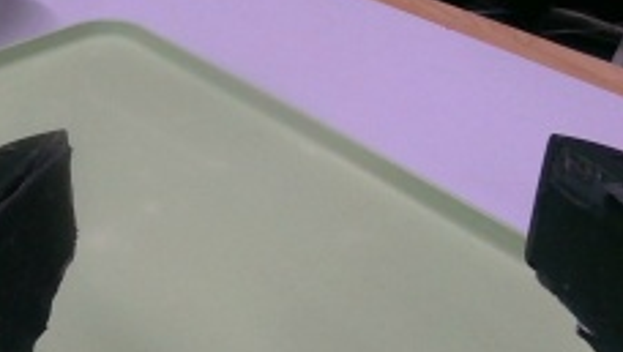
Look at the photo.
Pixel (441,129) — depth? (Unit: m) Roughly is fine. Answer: Approx. 0.38 metres
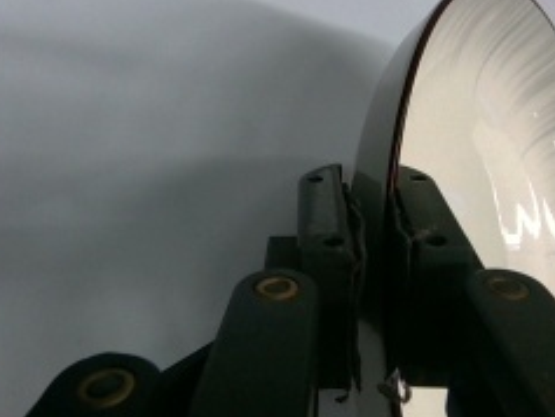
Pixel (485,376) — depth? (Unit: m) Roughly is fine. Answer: Approx. 0.06 metres
